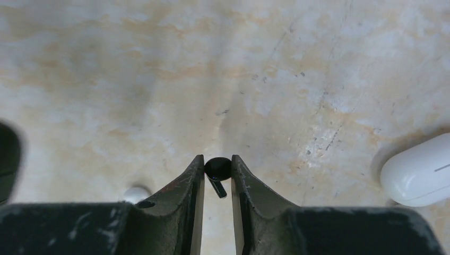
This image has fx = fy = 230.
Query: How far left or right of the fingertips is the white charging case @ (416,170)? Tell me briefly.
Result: I'd say 13.2 centimeters to the right.
